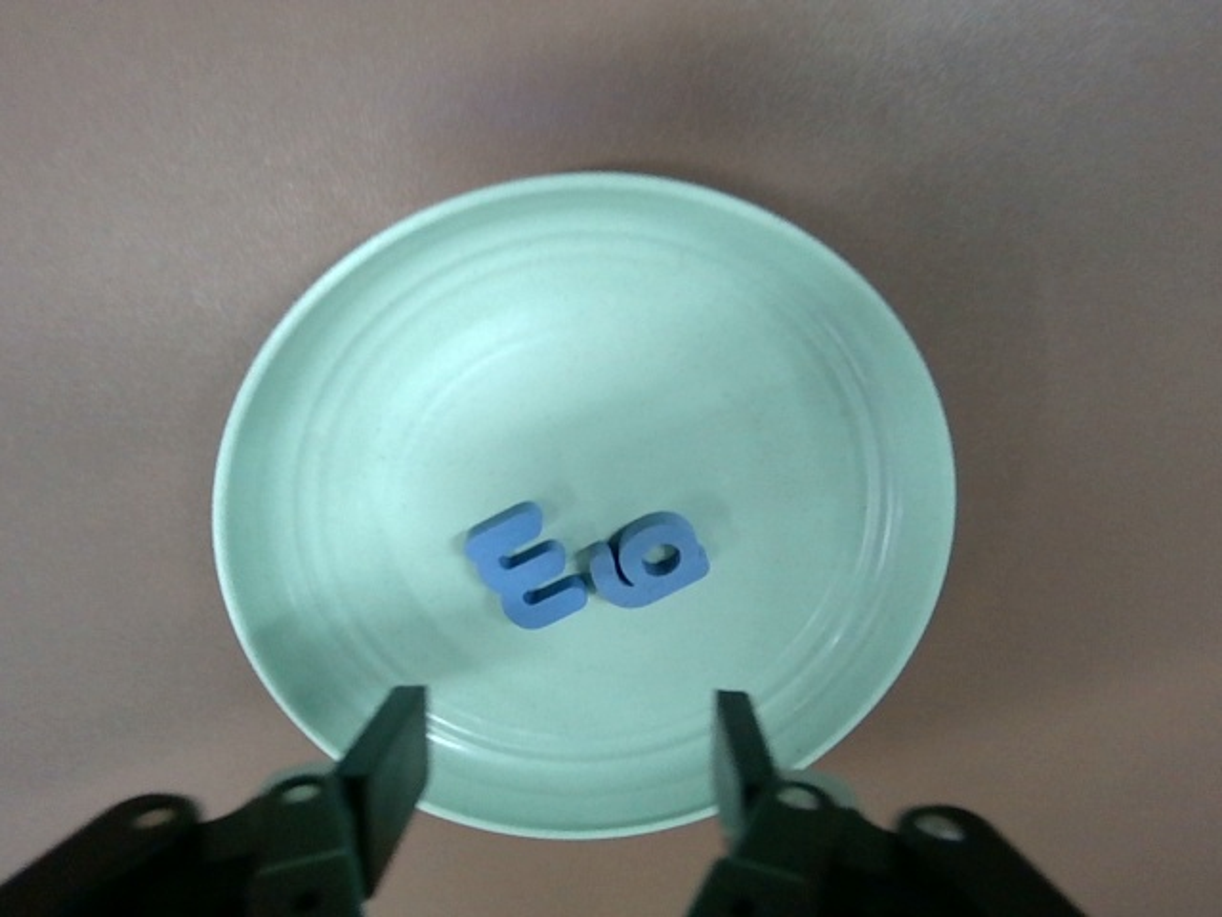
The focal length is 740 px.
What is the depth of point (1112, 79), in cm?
19.3
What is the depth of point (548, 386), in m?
0.206
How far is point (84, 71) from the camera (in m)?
0.173
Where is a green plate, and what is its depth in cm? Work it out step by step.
Location: (604, 348)
Edges: (256, 670), (907, 338)
Size in the image = sqrt((907 - 256)**2 + (670 - 338)**2) = 731 px
Actual size ~ 19.5 cm
Depth = focal length * actual size / size in the image = 740 * 19.5 / 731 = 19.7 cm
